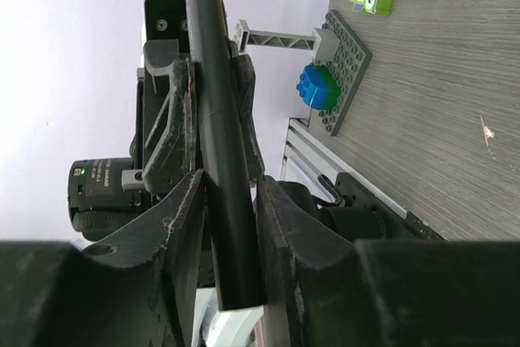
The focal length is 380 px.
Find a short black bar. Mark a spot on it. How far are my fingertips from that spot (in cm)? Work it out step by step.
Where the fingertips would meet: at (229, 182), depth ≈ 14.9 cm
Short black bar: at (231, 217), depth ≈ 11.8 cm
Forward = object depth − fingertip depth = 11.8 − 14.9 = -3.1 cm
Right of the fingertips ≈ 0.1 cm
Down from the fingertips ≈ 0.7 cm
Distance = √(forward² + right² + down²) = √((-3.1)² + 0.1² + 0.7²) = 3.2 cm
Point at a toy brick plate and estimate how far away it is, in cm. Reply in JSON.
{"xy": [347, 66], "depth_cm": 47.7}
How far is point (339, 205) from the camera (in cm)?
46.1
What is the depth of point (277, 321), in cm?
8.0
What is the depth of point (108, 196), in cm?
27.3
